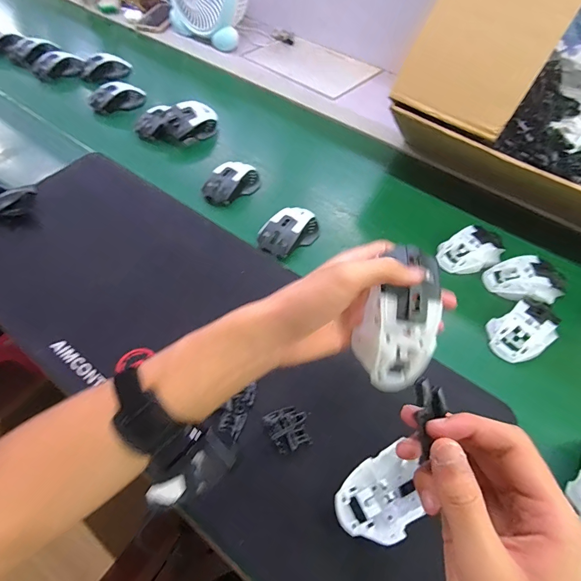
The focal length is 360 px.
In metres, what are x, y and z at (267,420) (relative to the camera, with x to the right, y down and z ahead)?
(-0.025, 0.144, 0.401)

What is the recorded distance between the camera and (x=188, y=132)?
0.72 m

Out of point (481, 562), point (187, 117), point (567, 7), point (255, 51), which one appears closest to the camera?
point (481, 562)

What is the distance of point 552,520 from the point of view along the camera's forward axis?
0.18 metres

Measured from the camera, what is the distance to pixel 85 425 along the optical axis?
0.24 meters

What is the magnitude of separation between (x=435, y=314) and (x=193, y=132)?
2.092 ft

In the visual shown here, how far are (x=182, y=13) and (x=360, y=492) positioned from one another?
118.7cm

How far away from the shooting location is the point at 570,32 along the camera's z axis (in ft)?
1.85

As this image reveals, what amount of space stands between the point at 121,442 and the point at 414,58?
2.088ft

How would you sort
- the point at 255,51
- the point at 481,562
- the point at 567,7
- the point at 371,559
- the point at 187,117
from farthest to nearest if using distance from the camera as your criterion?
1. the point at 255,51
2. the point at 187,117
3. the point at 567,7
4. the point at 371,559
5. the point at 481,562

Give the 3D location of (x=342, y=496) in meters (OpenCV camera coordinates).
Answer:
(0.051, 0.203, 0.357)

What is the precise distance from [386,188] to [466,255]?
10.28 inches

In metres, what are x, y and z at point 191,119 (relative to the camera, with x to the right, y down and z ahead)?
(-0.194, -0.336, 0.710)

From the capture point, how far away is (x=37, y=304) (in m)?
0.54

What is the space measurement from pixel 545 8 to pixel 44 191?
808 millimetres

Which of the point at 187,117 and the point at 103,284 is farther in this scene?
the point at 187,117

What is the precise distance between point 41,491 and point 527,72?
72.6 centimetres

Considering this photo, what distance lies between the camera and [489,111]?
542 millimetres

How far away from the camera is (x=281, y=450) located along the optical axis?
0.39 m

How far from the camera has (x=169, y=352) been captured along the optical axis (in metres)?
0.27

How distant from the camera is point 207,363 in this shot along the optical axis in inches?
10.40

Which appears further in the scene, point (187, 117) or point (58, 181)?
point (187, 117)
